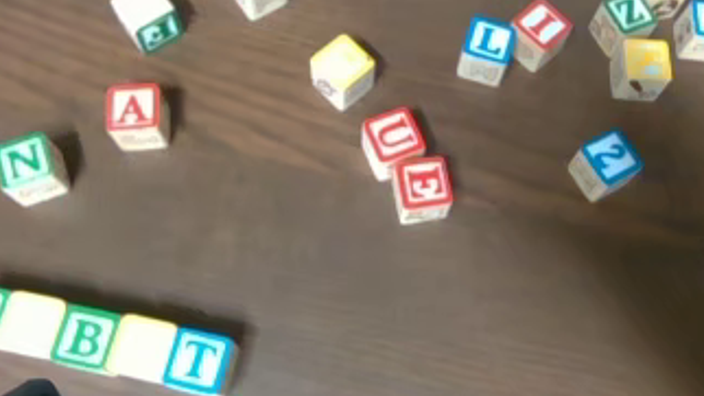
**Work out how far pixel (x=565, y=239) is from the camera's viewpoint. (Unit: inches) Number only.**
17.3

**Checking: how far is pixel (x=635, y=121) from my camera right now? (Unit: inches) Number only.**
18.4

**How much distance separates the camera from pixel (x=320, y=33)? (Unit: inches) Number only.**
19.2

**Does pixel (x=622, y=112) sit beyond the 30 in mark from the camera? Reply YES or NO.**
NO.

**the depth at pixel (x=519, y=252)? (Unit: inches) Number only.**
17.1

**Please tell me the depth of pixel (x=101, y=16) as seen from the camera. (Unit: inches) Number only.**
19.3

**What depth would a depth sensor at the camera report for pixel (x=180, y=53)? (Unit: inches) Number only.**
19.0

